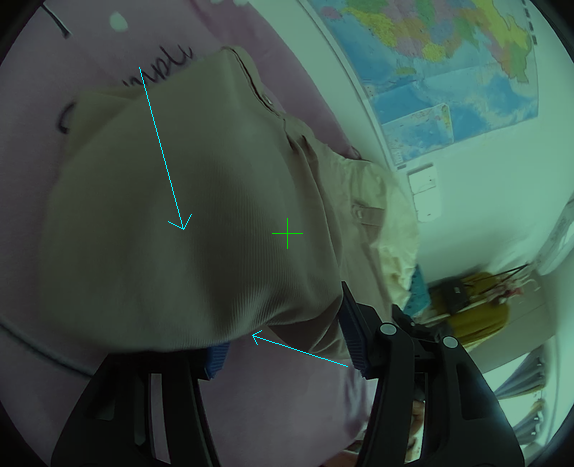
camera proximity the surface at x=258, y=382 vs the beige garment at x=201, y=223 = beige garment at x=201, y=223
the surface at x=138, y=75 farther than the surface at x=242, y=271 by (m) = 0.029
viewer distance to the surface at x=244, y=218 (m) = 0.076
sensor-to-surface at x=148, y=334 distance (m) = 0.058
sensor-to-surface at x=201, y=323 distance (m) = 0.066
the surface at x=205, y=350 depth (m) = 0.070
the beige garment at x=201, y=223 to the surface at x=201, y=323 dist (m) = 0.035
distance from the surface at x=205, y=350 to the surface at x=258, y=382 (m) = 0.076
